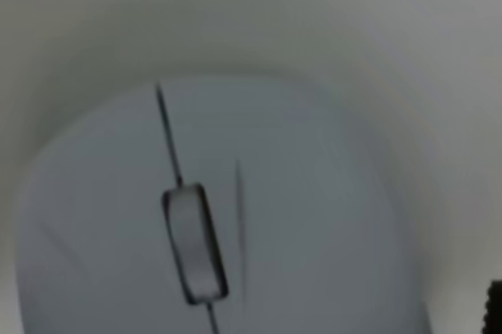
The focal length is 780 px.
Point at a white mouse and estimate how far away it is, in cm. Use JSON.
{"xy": [217, 264], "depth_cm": 11.4}
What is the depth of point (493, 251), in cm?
12.7
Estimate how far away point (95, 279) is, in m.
0.12
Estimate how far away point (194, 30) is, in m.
0.12
